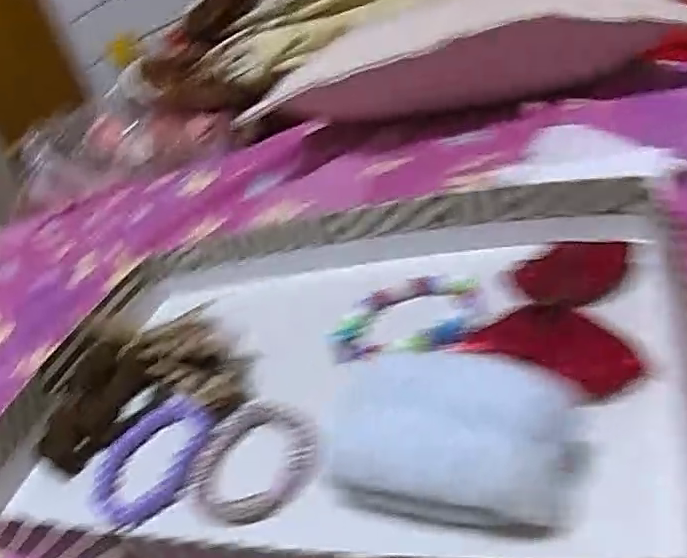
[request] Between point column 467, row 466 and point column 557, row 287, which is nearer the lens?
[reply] Point column 467, row 466.
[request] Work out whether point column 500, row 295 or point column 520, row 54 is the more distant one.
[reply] Point column 520, row 54.
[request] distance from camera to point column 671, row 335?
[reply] 225mm.
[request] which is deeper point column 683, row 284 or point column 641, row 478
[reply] Point column 683, row 284.
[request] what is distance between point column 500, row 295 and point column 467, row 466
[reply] 143mm.
